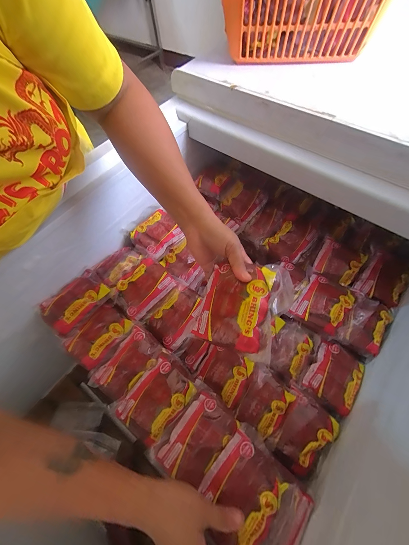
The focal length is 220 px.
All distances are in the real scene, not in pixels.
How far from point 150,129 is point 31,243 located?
0.29 metres

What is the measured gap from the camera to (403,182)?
35.6 centimetres

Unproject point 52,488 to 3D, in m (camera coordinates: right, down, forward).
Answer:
(-0.164, 0.233, 0.232)

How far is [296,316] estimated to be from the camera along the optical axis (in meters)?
0.47

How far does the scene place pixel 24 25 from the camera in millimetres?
173

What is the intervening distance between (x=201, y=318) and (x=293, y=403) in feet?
0.89

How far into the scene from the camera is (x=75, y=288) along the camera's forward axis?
470 millimetres

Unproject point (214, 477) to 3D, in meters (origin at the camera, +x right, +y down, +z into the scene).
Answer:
(0.015, 0.303, 0.317)

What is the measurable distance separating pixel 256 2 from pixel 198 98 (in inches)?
6.68

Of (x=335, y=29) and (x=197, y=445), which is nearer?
(x=197, y=445)

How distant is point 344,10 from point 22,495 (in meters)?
0.80

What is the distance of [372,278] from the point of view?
0.50m

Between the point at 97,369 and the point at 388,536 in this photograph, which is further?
the point at 97,369

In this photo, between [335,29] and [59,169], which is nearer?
[59,169]

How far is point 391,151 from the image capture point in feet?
1.10

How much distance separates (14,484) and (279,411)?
389mm

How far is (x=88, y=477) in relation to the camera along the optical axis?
25.4 centimetres

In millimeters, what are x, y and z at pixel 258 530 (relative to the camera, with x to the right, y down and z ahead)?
(73, 346, 288)

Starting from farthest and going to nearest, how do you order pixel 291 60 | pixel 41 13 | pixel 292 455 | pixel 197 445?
pixel 291 60, pixel 292 455, pixel 197 445, pixel 41 13

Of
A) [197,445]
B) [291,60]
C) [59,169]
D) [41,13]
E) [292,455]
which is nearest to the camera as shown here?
[41,13]

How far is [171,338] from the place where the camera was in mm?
468

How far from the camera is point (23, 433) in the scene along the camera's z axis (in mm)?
255

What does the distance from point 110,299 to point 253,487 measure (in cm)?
40.8
